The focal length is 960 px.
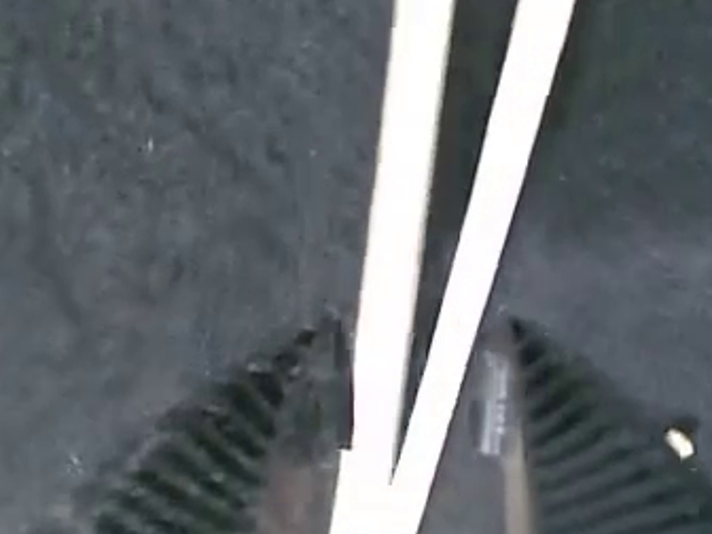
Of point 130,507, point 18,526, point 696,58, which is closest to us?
point 130,507

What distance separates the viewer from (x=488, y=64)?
0.449 ft

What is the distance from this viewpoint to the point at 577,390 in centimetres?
11.4

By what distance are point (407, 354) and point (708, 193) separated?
0.052 metres

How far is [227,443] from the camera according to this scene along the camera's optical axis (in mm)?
107

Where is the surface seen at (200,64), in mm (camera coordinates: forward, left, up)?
(140, 23, 29)

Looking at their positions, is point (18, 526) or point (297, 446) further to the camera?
point (18, 526)

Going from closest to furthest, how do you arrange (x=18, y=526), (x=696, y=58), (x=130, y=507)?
(x=130, y=507) → (x=696, y=58) → (x=18, y=526)

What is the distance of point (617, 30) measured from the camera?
13.1 cm

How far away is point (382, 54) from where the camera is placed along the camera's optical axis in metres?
0.138

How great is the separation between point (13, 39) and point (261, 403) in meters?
0.068

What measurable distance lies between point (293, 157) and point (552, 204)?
4.0 cm

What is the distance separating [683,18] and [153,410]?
10.6cm

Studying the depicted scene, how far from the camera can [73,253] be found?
0.512 ft

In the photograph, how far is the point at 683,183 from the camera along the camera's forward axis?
0.461 feet

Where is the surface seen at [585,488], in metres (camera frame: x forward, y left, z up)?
(0.098, -0.023, -0.023)

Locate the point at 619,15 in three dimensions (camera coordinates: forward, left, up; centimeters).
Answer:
(13.0, -3.7, 3.5)

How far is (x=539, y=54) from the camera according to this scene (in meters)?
0.132

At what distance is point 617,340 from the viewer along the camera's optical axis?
154 millimetres

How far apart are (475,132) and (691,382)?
5.5 centimetres

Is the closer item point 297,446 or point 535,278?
point 297,446

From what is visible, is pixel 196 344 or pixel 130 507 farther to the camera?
pixel 196 344
